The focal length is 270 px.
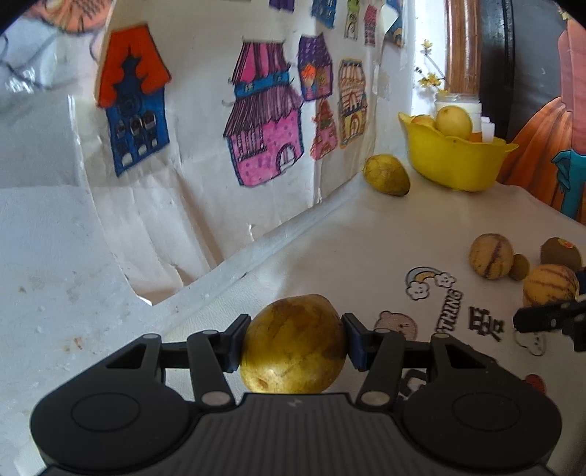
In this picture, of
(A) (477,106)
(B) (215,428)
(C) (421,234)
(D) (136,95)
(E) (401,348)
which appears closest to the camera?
(B) (215,428)

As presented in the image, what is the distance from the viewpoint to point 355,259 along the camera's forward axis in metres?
0.254

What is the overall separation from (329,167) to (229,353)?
22.1 cm

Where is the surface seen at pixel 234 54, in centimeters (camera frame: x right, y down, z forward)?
(-4.0, -13.0, 13.8)

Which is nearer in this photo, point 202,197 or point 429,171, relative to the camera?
point 202,197

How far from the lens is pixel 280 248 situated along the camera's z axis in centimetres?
26.0

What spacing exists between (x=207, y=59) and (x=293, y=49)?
84 millimetres

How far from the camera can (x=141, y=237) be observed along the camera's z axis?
0.442 ft

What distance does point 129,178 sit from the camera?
0.407ft

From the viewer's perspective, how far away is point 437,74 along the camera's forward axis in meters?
0.373

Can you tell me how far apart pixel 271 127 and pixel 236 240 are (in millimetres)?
91

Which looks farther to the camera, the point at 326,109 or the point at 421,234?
the point at 421,234

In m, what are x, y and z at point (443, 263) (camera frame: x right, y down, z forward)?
(0.149, 0.010, 0.247)

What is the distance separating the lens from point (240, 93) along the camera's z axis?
15.7 cm

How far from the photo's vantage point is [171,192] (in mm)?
146

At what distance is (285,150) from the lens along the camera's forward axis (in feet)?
0.699

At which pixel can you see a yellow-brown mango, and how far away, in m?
(293, 344), 0.107 m

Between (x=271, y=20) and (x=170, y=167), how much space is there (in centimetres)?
13.0
